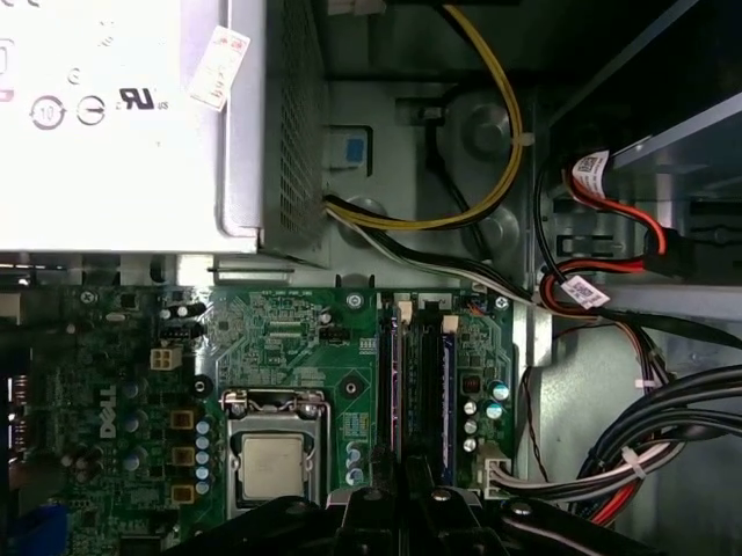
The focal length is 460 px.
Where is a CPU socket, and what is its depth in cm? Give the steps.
Location: (279, 454)
Edge pixels: (229, 454), (329, 449)
Apparent size = sqrt((329 - 229)^2 + (454 - 449)^2) = 100 px
Actual size: about 4.9 cm
Depth = focal length * actual size / apparent size = 460 * 4.9 / 100 = 22.5 cm
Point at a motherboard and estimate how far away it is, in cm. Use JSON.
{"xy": [183, 405], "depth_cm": 22.5}
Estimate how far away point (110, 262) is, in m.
0.231
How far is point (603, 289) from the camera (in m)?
0.163
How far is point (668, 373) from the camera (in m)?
0.188
